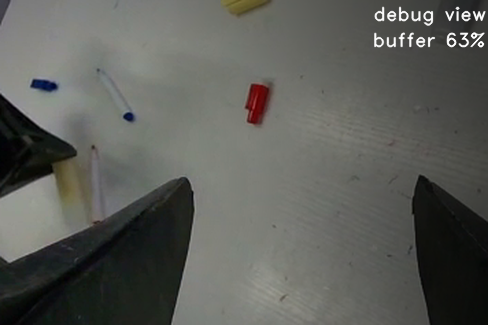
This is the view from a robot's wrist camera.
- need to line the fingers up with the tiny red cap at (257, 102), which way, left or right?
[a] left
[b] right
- a
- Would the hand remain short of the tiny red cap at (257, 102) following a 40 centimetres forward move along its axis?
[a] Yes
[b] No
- b
